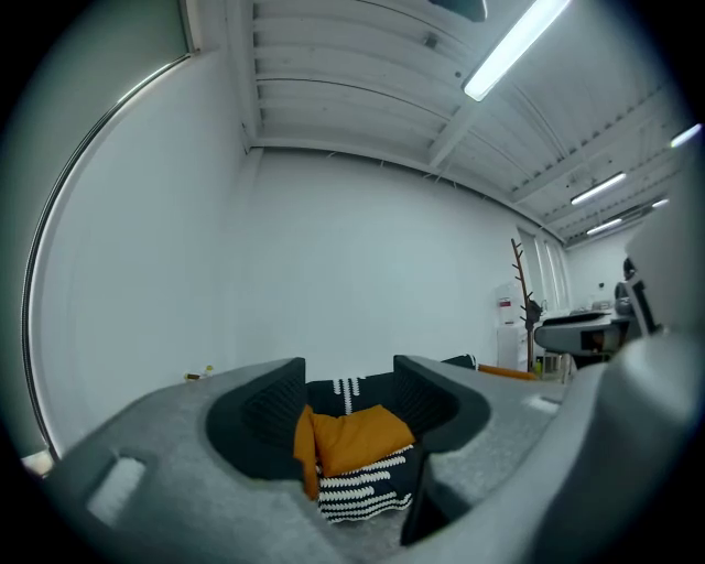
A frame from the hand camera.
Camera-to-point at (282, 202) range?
1.29 metres
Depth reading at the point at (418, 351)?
1.27 metres
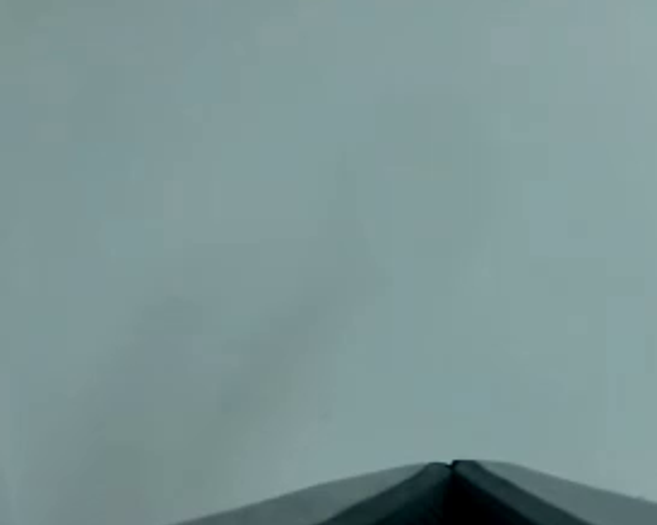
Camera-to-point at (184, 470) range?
0.44 metres
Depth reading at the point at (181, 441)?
0.44 metres
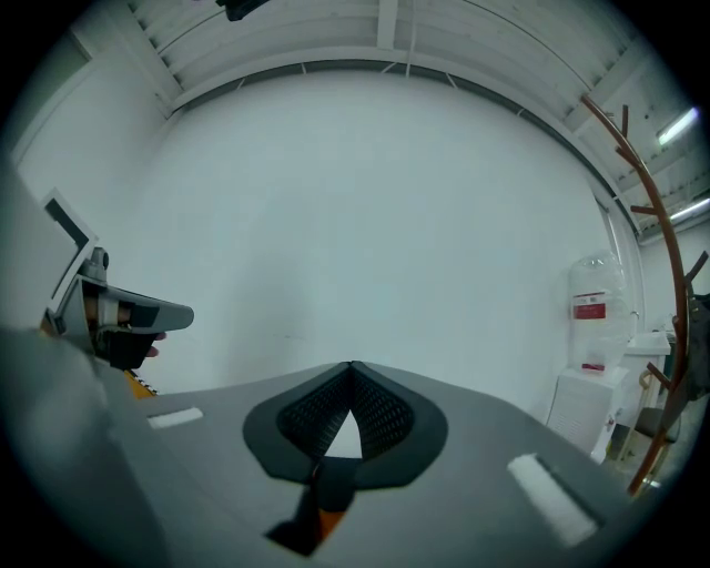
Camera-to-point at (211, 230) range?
0.46 metres
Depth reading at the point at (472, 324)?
0.41 metres
